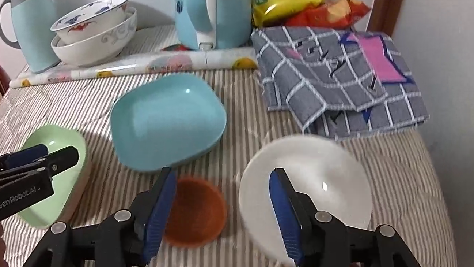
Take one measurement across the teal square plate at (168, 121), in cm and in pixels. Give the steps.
Physical size ≈ 14.5 cm
Opposite edges: (113, 143), (220, 100)
Size in pixels = √((220 - 113)² + (143 - 100)²) = 115 px
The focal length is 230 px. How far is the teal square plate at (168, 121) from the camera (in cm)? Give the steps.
Distance = focal length · physical size / size in pixels = 230 · 14.5 / 115 = 29.0 cm
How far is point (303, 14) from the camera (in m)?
0.37
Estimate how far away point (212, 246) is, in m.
0.20
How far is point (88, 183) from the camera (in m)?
0.24
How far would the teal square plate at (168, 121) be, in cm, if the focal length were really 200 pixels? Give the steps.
Distance = focal length · physical size / size in pixels = 200 · 14.5 / 115 = 25.2 cm
